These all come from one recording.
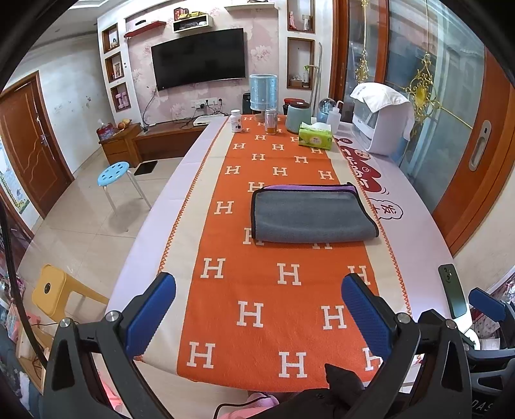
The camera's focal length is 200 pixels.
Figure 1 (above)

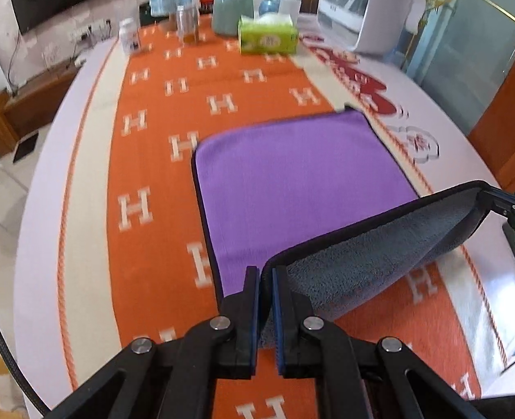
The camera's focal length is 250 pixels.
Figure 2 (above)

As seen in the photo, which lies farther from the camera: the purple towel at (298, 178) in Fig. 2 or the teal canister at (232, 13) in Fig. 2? The teal canister.
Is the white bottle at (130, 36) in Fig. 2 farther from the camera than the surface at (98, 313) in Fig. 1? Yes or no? No.
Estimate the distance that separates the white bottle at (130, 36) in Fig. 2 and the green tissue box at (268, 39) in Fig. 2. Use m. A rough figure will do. About 0.35 m.
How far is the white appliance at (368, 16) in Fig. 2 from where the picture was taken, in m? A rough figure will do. About 0.44 m.
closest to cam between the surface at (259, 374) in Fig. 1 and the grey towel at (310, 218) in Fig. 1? The surface at (259, 374) in Fig. 1.
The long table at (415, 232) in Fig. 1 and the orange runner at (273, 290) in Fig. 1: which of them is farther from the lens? The long table.
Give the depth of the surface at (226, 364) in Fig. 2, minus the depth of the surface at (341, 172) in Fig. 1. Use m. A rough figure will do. -0.55 m.
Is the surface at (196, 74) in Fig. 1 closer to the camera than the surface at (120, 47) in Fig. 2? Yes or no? No.
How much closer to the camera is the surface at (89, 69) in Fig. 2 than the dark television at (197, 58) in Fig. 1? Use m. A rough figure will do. 1.11 m.
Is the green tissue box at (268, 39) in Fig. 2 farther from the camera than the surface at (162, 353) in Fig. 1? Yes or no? Yes.
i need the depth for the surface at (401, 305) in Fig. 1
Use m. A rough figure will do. About 0.30 m.
